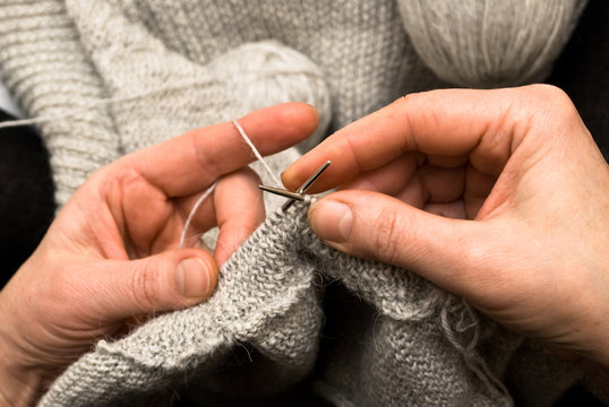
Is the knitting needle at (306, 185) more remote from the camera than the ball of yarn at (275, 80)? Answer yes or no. No
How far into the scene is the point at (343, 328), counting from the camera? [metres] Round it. The camera is 0.37 m from the point at (343, 328).
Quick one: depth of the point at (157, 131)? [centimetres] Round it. Around 40 cm.
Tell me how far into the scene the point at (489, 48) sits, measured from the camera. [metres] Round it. Somewhere near 0.36 m.
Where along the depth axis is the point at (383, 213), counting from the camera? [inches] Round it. Close to 11 in.
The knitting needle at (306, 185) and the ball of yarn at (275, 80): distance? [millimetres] ~132 mm
